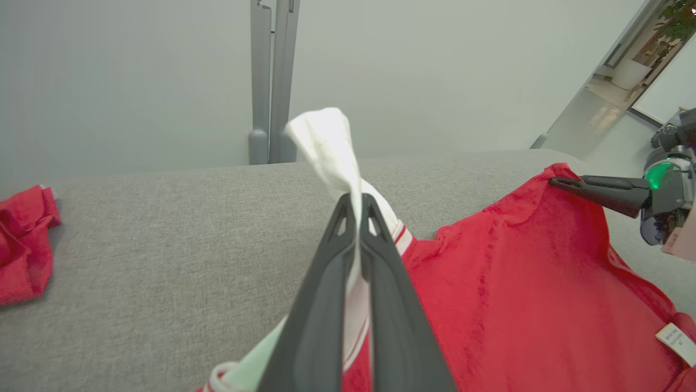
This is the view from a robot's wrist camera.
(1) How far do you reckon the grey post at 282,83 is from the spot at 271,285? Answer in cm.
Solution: Straight line: 43.1 centimeters.
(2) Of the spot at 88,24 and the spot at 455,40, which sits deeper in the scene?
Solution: Probably the spot at 455,40.
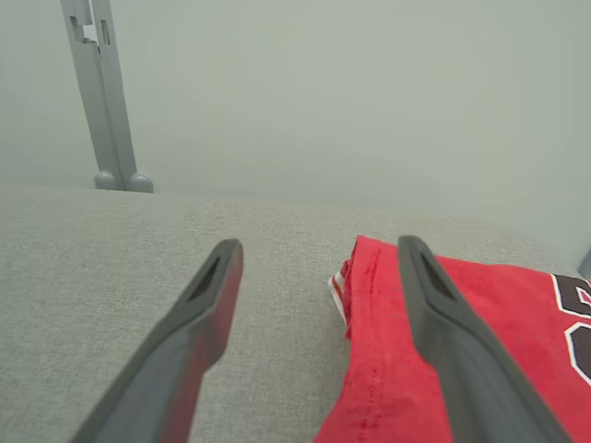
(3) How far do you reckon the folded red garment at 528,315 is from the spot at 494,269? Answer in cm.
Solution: Straight line: 3.7 centimeters.
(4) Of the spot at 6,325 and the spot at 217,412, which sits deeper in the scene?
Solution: Probably the spot at 6,325.
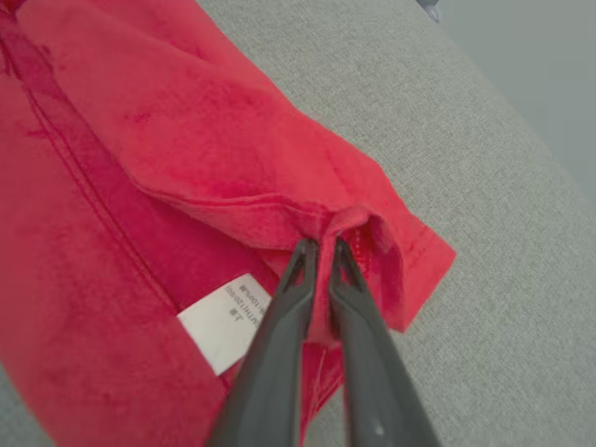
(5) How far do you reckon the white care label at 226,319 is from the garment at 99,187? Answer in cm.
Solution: Straight line: 7.3 centimeters.
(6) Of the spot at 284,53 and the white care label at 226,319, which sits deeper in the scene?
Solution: Probably the spot at 284,53.
